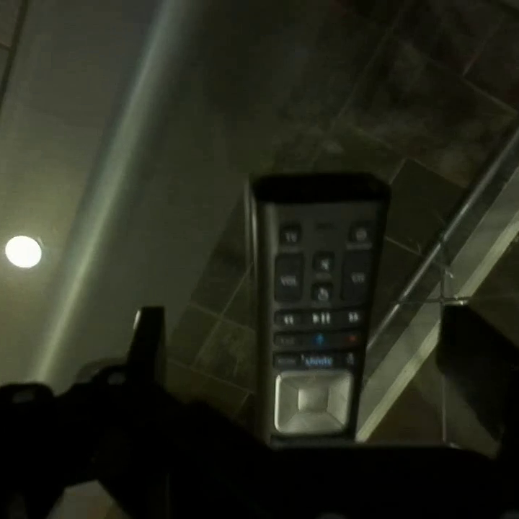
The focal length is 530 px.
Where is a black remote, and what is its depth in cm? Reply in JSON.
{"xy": [319, 211], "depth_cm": 19.2}
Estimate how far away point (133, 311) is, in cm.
24.9
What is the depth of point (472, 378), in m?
0.142
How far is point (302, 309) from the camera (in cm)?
21.0
